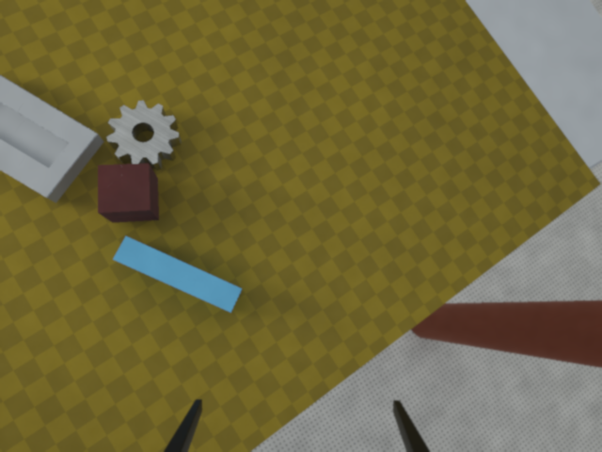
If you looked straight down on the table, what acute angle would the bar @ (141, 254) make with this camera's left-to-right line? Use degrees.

24

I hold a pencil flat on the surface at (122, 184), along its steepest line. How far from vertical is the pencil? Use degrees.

90

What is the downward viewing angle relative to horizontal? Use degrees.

76

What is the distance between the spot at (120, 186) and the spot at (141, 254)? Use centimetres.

4

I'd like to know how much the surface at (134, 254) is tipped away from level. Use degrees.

0

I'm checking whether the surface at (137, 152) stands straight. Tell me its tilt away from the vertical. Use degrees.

90

